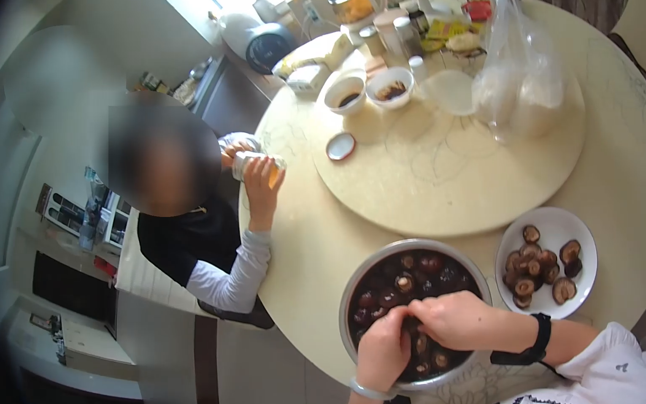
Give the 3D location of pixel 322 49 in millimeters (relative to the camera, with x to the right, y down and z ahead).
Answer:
(-12, -479, 718)

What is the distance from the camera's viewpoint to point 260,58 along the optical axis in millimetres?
1056

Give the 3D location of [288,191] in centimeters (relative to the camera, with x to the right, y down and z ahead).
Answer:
(-9.0, -2.7, 66.4)

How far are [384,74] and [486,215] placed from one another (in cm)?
38.4

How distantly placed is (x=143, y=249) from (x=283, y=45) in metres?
0.970

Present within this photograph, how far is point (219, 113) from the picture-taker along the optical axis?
43.93 inches

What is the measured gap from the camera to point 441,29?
0.527 metres

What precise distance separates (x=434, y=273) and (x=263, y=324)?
70.5cm

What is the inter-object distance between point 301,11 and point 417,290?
123.3 cm

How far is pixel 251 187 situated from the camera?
550 mm

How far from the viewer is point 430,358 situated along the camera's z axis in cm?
30.3

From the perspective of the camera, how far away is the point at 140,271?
85.6cm

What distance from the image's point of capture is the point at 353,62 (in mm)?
683

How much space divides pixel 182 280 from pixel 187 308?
0.439 metres

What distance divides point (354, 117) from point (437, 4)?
1.853ft

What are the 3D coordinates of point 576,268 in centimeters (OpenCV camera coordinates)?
(39.0, 12.0, 24.8)

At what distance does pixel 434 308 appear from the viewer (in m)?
0.295

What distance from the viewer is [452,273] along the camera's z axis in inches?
13.22
